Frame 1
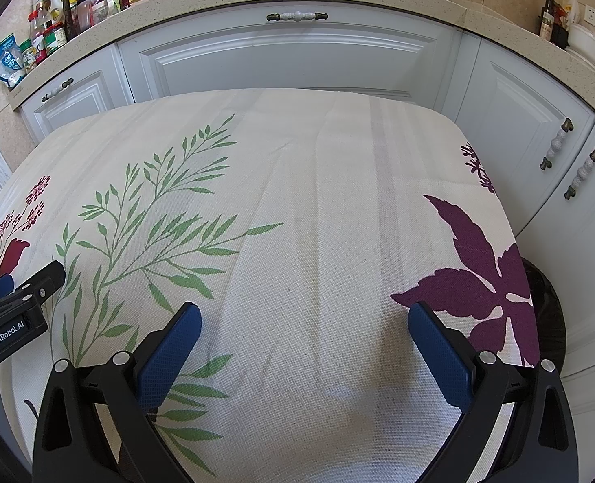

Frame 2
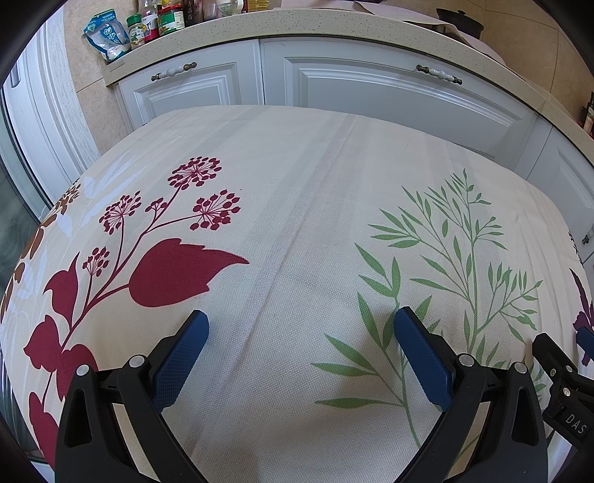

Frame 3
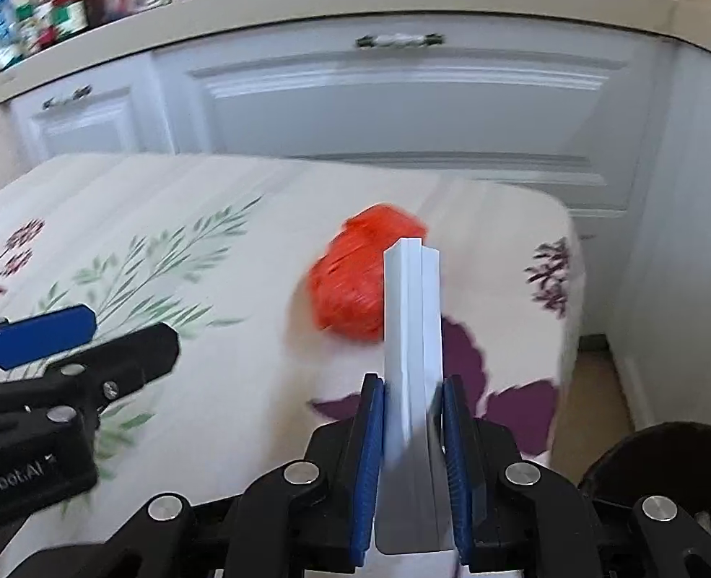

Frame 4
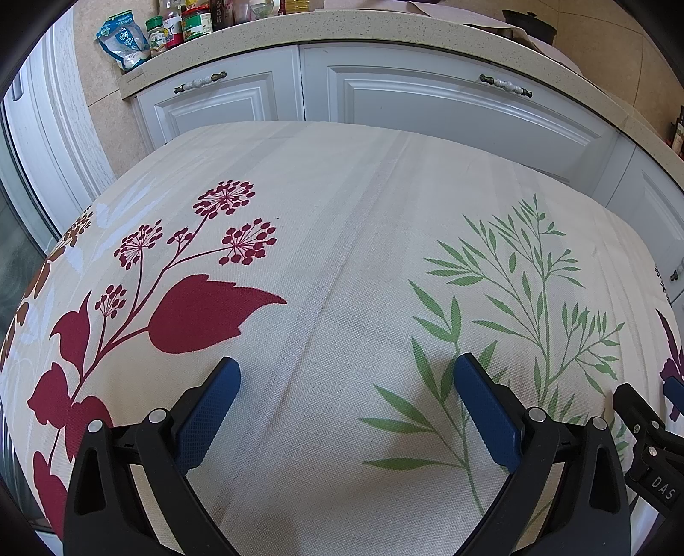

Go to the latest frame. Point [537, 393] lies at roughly 9.6 cm from the camera.
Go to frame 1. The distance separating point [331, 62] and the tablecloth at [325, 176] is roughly 44.4 cm.
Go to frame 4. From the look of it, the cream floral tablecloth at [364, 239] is 15.7 cm from the camera.
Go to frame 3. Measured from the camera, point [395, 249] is 14.0 cm away.
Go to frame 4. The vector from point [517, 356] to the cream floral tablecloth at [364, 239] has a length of 11.0 cm.
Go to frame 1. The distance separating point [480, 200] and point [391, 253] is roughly 9.6 cm.
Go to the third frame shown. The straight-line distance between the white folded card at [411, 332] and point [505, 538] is 7.1 cm.
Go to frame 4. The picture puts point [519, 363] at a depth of 10.7 cm.
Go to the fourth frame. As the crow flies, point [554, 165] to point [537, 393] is 64.1 cm.
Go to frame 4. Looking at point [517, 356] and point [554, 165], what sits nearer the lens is point [517, 356].
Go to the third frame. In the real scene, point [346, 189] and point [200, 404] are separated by 21.3 cm, point to point.
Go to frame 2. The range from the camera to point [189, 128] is 26.4 cm.
